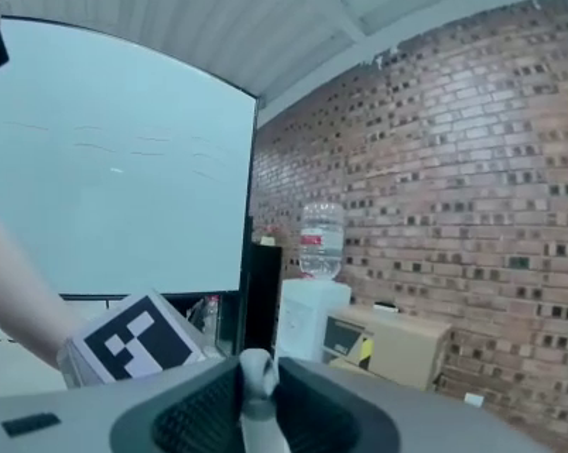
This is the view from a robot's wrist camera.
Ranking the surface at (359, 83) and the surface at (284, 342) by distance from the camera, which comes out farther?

The surface at (359, 83) is further away.

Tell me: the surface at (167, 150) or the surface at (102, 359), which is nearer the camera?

I'd say the surface at (102, 359).

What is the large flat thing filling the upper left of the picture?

It is a large pale board or screen with a dark frame.

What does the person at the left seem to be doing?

Handling a box with a black-and-white marker

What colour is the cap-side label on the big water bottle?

The label on the big water bottle is red.

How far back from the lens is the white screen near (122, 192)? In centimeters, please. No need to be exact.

The depth is 55 centimetres.

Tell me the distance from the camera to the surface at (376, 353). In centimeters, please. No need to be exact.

78 centimetres, roughly.

